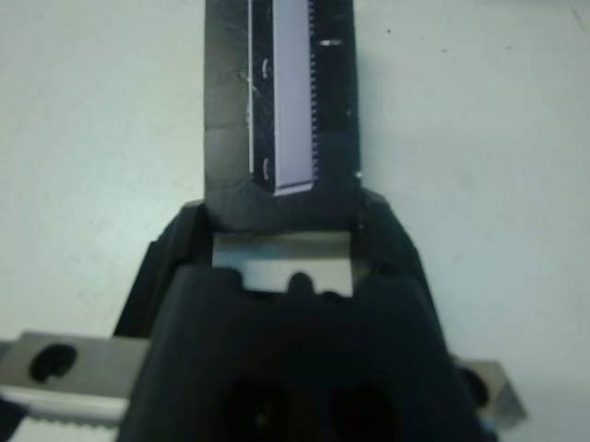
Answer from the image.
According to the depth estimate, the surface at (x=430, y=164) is 4.8 inches from the camera.
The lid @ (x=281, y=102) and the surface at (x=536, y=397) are 5.5 inches apart.
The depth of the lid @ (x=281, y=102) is 3.9 inches.
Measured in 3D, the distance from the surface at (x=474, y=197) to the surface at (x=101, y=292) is 6.3 inches.
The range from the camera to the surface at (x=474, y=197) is 4.6 inches.
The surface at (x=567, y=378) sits 3.6 inches from the camera.
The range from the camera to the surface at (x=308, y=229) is 3.6 inches.
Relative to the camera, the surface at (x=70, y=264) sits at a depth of 4.6 inches.
